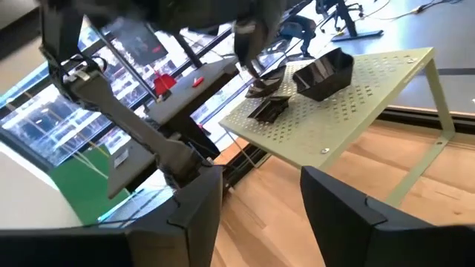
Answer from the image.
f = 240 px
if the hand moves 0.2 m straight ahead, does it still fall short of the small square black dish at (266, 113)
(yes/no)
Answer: yes
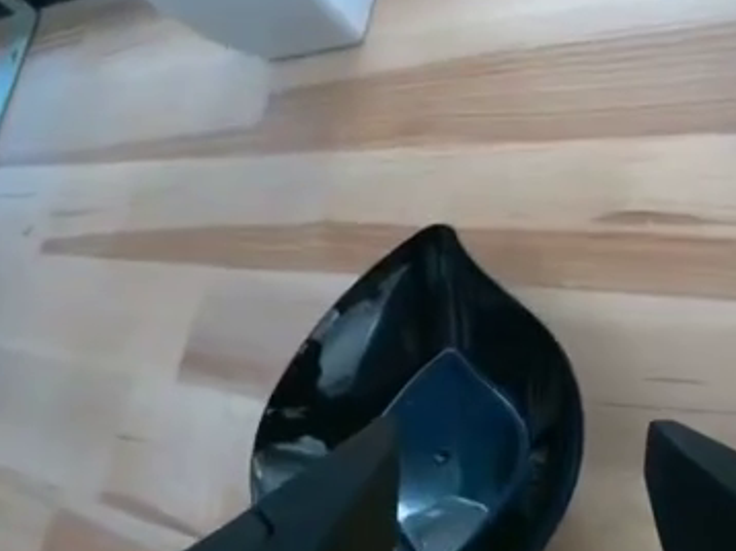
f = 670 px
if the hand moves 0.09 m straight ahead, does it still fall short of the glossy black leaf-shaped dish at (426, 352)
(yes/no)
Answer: no
